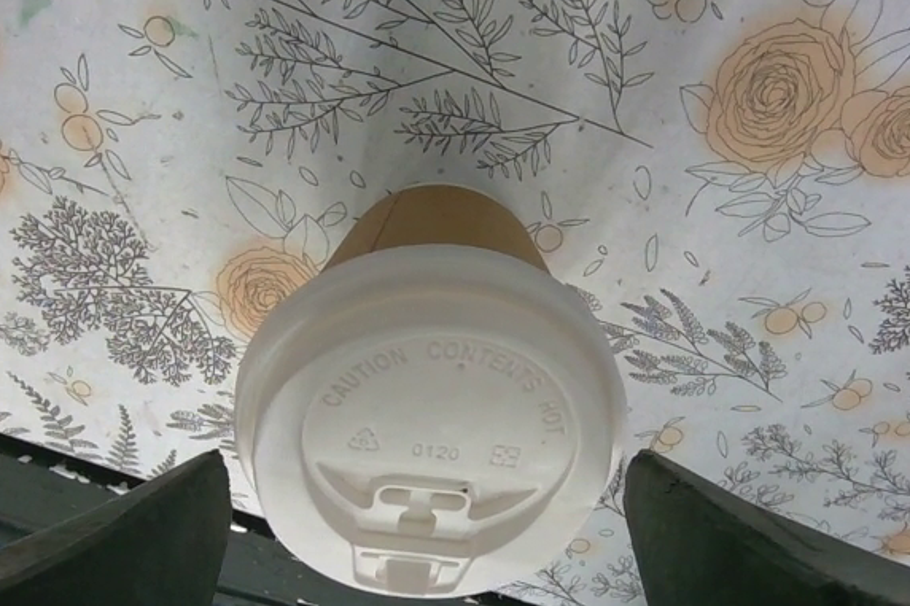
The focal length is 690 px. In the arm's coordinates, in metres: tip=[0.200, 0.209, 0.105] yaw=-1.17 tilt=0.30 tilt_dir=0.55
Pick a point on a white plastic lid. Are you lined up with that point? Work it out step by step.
White plastic lid: pixel (430, 385)
Where the gripper would land: (425, 466)
Offset right in the image ≈ 0.001 m
Offset up in the image ≈ 0.022 m
Image right, in the arm's axes = (cos(yaw), sin(yaw)) = (cos(-1.17), sin(-1.17)) = (0.390, -0.921)
Image up, in the arm's axes = (-sin(yaw), cos(yaw)) = (0.921, 0.390)
Move = offset right × image right + offset up × image up = 0.001 × (0.390, -0.921) + 0.022 × (0.921, 0.390) = (0.021, 0.008) m
Goal = tip + move = (0.200, 0.209) + (0.021, 0.008) = (0.221, 0.217) m
Length of the move = √(0.021² + 0.008²) = 0.022 m
Lined up (within 0.02 m)? 0.022 ≥ 0.02, so no
